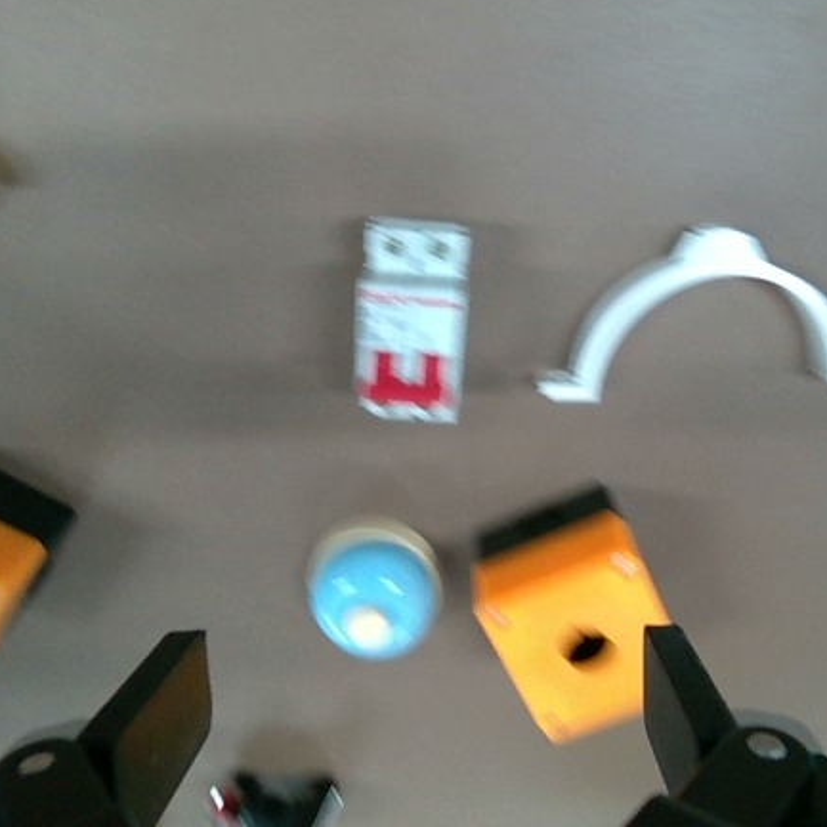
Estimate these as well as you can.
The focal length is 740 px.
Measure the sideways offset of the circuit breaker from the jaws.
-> Left by 10 mm
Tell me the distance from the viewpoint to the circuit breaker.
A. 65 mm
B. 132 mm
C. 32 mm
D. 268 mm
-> D. 268 mm
